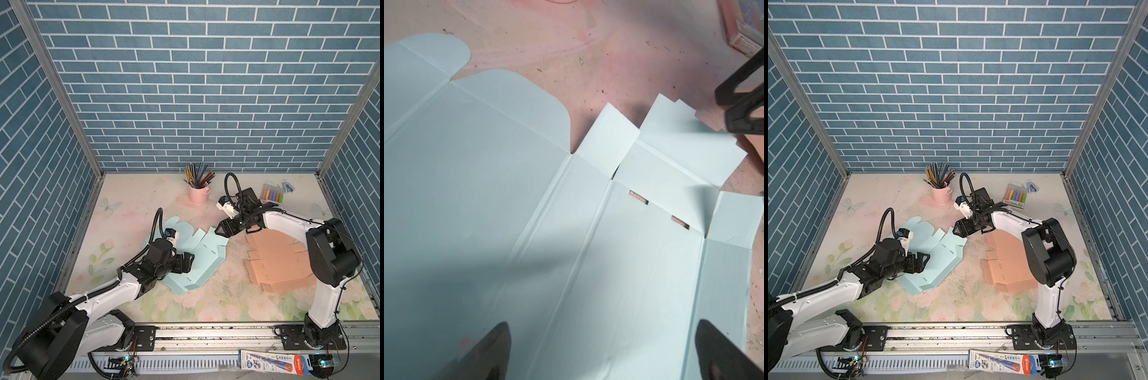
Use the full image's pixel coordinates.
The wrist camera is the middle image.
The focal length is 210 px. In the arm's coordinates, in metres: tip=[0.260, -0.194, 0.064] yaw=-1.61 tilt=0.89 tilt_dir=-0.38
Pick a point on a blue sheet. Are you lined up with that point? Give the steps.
Blue sheet: pixel (502, 197)
Where the gripper would land if lowered vertically: (566, 318)
Error right in the image ≈ -0.050 m
Error up in the image ≈ 0.075 m
Image right, in the arm's axes = (cos(yaw), sin(yaw)) = (cos(-1.61), sin(-1.61)) = (-0.039, -0.999)
Image up, in the arm's axes = (-sin(yaw), cos(yaw)) = (0.999, -0.039)
Move = error right * image right + error up * image up = -0.050 * (-0.039, -0.999) + 0.075 * (0.999, -0.039) = (0.077, 0.047) m
New position = tip + move = (0.260, -0.194) + (0.077, 0.047) = (0.337, -0.147) m
Distance to move = sqrt(0.077^2 + 0.047^2) = 0.090 m
Lined up (within 0.02 m)? 0.090 >= 0.02, so no
